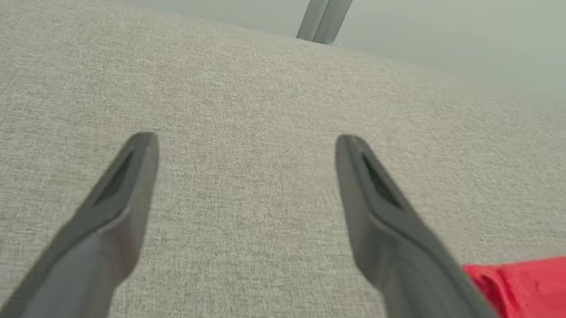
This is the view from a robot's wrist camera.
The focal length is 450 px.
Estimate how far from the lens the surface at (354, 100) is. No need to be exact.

~35 cm

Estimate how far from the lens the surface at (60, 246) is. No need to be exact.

~7 cm

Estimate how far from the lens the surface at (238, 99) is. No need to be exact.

~30 cm

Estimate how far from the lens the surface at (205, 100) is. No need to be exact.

~28 cm

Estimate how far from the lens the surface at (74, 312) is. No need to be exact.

~6 cm

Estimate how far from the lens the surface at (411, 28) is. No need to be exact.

~79 cm

